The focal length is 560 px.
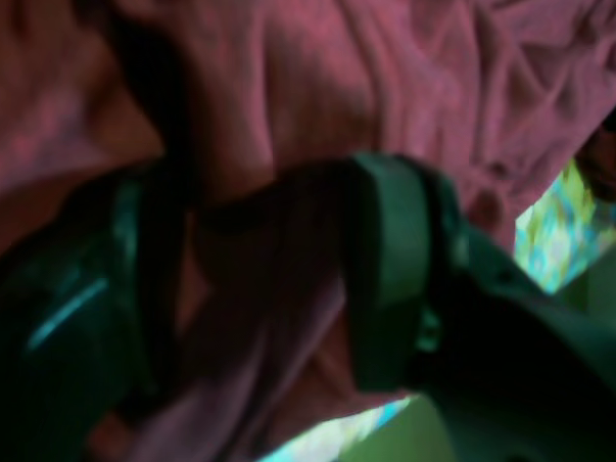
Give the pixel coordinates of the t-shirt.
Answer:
(334, 5)

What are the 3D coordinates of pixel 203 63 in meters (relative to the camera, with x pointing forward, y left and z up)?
(0.109, 0.021, 0.033)

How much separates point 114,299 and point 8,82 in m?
0.05

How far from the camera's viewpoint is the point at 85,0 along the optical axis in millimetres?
103

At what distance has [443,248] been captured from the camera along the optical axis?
0.09 m

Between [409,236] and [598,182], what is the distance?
0.911 feet

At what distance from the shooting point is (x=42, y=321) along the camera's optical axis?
7.1cm

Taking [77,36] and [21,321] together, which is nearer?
[21,321]

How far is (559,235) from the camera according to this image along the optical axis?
0.31 metres

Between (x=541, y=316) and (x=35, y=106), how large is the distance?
0.09 metres

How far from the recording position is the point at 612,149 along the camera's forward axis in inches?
12.06

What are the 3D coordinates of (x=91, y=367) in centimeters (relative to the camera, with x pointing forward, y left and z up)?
(8.3, 3.3, -2.1)

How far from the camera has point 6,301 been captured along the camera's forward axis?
0.07 metres

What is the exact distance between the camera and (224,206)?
0.12m

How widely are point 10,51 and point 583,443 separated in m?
0.11

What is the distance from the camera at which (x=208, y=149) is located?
0.12 meters
